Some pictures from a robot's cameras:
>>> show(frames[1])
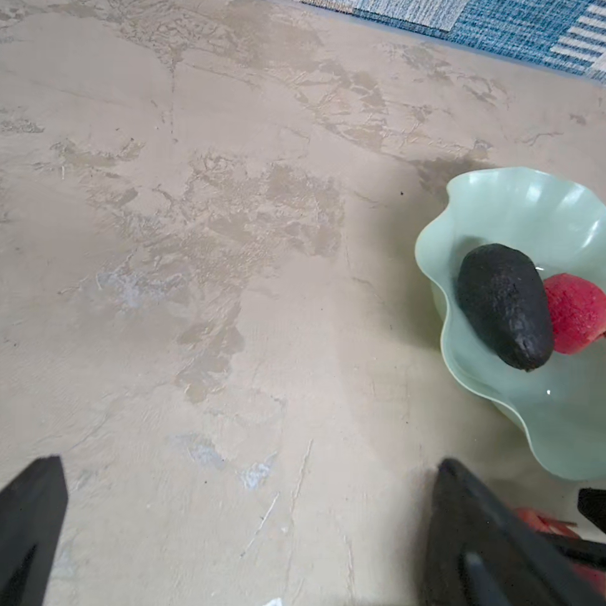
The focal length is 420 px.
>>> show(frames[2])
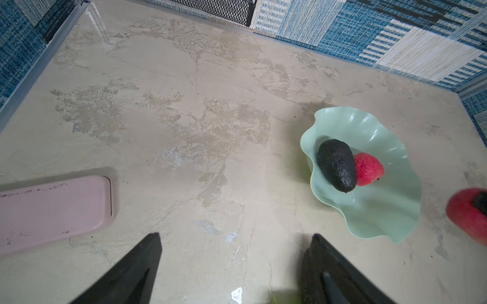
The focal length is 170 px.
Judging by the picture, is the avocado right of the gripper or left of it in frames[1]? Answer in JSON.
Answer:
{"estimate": "right"}
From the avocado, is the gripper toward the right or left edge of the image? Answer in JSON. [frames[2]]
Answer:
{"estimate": "left"}
